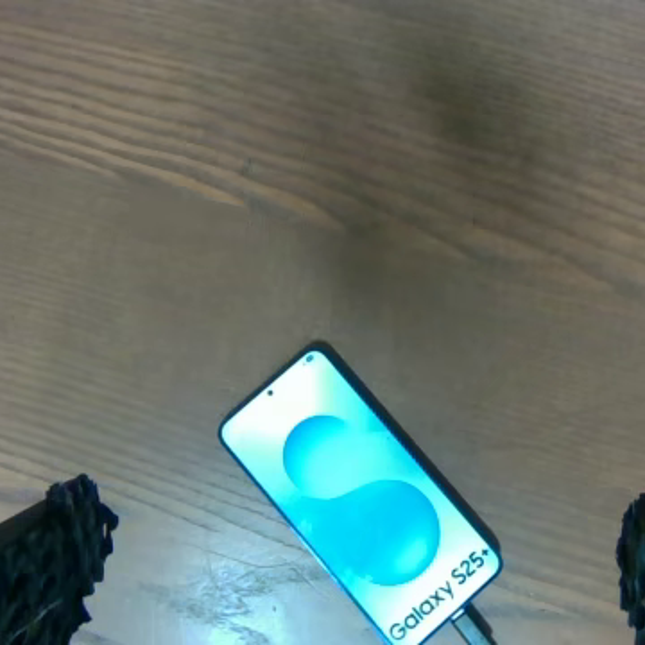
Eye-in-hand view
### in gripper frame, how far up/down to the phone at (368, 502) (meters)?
Down by 0.15 meters.

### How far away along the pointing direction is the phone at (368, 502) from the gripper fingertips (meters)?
0.17 meters.

